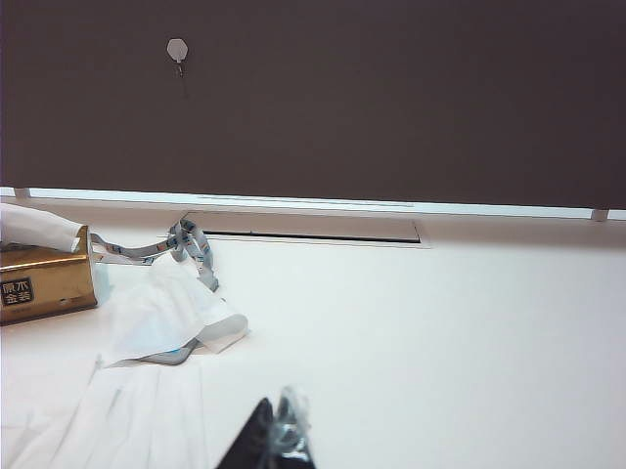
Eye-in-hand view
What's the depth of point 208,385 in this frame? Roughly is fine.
36 centimeters

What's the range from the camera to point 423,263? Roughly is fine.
58 centimeters

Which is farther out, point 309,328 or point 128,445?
point 309,328

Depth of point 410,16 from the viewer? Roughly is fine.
64 centimeters

